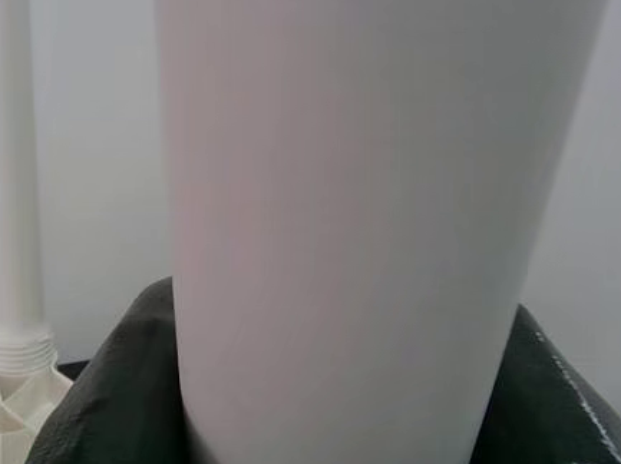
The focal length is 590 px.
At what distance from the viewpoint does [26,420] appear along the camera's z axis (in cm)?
37.7

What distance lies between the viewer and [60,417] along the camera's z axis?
5.6 centimetres

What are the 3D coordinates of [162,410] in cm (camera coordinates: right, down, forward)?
(-1.5, 1.9, 5.8)

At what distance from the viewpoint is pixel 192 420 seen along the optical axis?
61mm

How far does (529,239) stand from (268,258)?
2.6cm

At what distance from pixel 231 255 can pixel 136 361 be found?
0.064 feet

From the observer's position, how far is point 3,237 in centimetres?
35.8

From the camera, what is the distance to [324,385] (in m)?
0.054

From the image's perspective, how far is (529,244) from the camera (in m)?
0.058

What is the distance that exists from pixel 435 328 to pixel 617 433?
0.89 inches

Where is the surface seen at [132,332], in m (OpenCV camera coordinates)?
(-0.021, 0.012, 0.066)

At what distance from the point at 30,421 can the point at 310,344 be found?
1.304 ft

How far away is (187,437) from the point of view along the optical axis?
6.2cm

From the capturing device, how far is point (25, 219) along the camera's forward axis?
0.358m

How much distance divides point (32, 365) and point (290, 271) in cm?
37.7

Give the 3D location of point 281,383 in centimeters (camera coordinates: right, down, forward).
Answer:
(-0.3, 1.4, 5.4)

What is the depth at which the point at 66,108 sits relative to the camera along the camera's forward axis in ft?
1.254
